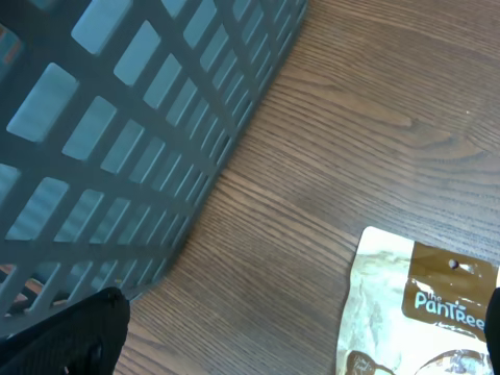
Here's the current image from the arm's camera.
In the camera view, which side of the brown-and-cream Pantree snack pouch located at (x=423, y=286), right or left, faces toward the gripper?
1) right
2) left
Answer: 2
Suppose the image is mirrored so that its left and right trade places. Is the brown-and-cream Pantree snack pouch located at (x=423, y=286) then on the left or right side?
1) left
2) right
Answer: 1
